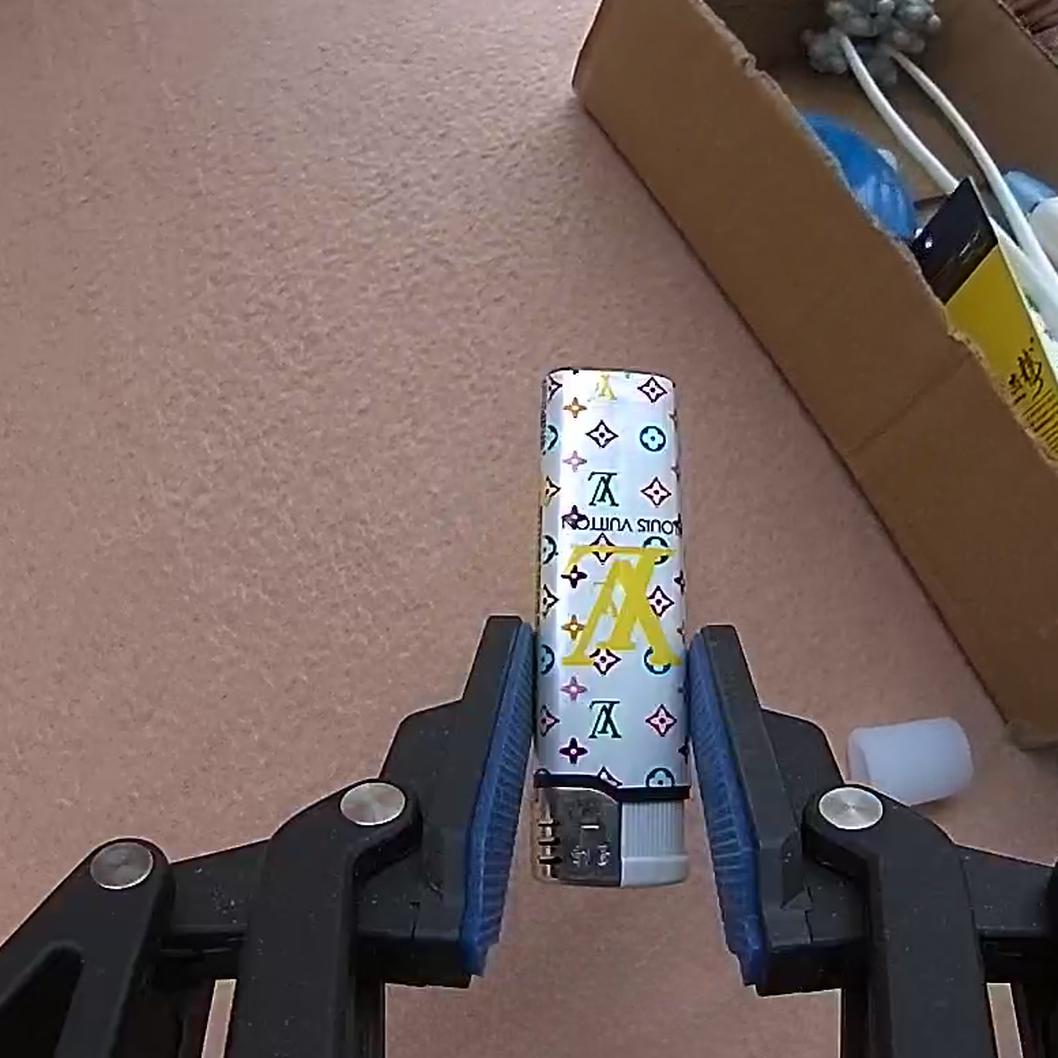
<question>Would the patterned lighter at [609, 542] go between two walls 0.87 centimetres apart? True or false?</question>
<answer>False.</answer>
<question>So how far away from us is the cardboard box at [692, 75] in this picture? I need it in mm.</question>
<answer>212 millimetres.</answer>
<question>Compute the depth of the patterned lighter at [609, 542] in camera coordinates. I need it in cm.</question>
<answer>13 centimetres.</answer>
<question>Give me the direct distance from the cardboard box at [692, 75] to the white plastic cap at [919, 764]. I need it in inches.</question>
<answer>7 inches.</answer>
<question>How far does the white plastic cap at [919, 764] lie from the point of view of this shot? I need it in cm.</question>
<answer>18 centimetres.</answer>
